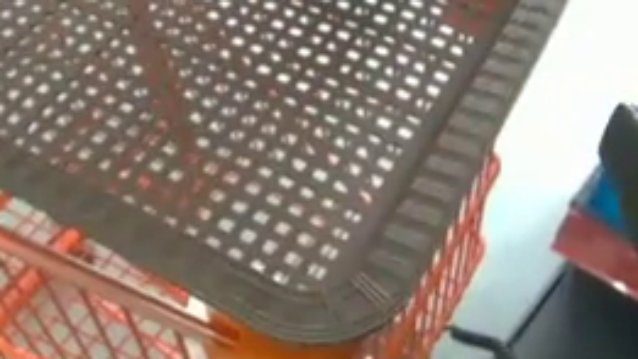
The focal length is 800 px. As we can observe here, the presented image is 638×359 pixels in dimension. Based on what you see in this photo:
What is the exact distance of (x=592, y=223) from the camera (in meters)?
0.71

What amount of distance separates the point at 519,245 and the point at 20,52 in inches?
36.84

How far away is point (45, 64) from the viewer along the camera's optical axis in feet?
1.26

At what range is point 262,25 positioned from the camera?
0.41 m

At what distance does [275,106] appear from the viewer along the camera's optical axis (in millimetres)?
381

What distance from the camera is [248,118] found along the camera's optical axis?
0.38m

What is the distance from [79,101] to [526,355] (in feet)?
2.80

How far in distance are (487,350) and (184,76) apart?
0.83 metres

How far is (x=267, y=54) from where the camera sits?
40.1cm

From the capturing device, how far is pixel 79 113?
0.37 m

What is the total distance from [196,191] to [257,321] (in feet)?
0.41

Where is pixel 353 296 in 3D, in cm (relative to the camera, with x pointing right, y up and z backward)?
(0.9, -3.5, -24.2)

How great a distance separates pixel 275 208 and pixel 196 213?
0.03 m

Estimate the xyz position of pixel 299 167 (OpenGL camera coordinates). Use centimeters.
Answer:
(-1.0, 0.6, -36.4)

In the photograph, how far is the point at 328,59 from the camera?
403 mm

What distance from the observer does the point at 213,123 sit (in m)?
0.37

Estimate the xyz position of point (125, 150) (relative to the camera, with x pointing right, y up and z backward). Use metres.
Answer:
(-0.089, 0.014, -0.358)
